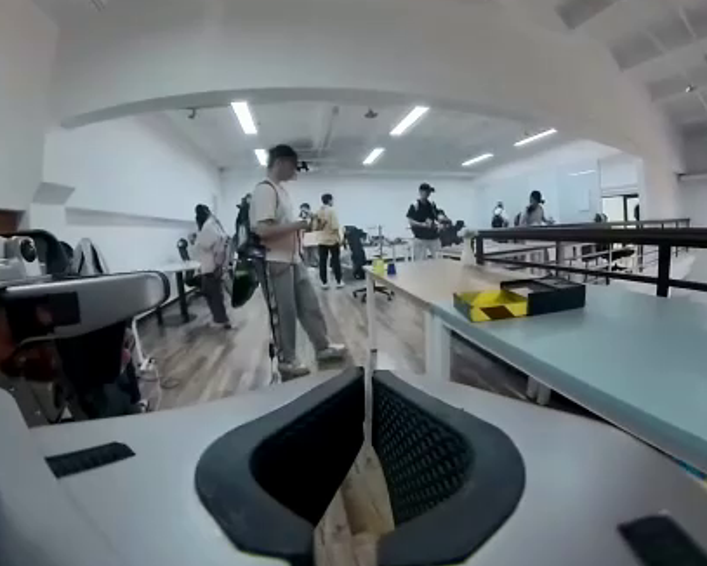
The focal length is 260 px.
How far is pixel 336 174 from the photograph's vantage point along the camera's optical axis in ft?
17.281

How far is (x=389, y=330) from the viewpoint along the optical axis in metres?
2.744

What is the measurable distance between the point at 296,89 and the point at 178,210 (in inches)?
145.40

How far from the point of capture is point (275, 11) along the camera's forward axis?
4.404 ft

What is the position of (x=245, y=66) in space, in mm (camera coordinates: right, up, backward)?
(-804, 1510, -1432)

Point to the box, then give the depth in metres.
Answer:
[521,299], 0.796 metres

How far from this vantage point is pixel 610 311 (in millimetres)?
660

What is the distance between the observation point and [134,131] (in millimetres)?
2601

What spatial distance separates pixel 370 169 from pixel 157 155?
409.9 centimetres

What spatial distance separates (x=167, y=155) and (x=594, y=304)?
17.404 feet

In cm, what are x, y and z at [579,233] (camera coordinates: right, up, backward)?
(118.9, 22.3, -109.7)

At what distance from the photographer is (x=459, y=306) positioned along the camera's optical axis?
0.889 meters

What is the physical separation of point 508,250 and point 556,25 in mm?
3103

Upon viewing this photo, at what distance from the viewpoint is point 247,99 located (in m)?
1.622

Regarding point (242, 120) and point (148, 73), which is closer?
point (148, 73)

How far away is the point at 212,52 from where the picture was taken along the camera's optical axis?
4.446ft

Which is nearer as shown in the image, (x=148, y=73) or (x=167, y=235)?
(x=148, y=73)

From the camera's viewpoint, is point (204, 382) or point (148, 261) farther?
point (148, 261)
